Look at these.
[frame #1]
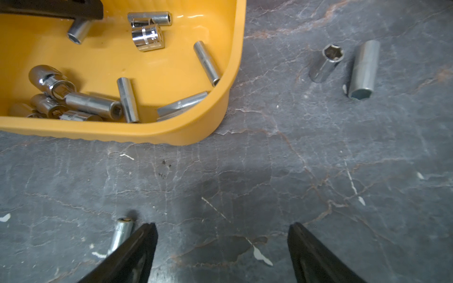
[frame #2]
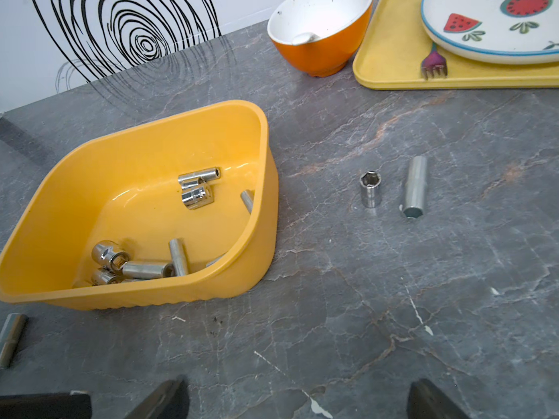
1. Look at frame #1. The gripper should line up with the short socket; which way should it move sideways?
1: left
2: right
1
